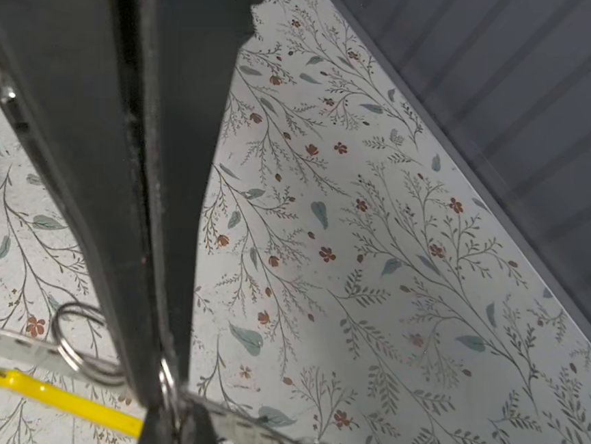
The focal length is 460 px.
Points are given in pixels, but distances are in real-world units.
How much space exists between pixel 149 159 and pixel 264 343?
36.4cm

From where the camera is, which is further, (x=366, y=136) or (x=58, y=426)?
(x=366, y=136)

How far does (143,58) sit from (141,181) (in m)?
0.021

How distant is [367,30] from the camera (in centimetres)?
76.1

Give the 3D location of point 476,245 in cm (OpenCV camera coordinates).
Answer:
(19.1, 2.0, 58.9)

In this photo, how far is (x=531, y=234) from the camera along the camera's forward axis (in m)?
0.653

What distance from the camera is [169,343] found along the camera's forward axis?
88 mm

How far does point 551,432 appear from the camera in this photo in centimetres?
50.9

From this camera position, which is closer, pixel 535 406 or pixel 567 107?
pixel 535 406

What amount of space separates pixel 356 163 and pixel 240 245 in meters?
0.194

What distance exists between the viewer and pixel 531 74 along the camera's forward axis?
0.599m

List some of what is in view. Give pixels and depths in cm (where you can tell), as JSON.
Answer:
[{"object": "table", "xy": [365, 266], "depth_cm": 51.1}, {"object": "keyring", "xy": [65, 401]}]

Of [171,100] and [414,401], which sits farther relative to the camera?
[414,401]

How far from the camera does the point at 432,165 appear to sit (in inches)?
24.80

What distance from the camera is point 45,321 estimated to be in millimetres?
348

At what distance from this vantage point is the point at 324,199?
1.751 feet

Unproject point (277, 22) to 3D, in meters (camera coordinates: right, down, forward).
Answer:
(-0.029, -0.272, 0.657)

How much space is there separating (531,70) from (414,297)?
289 millimetres
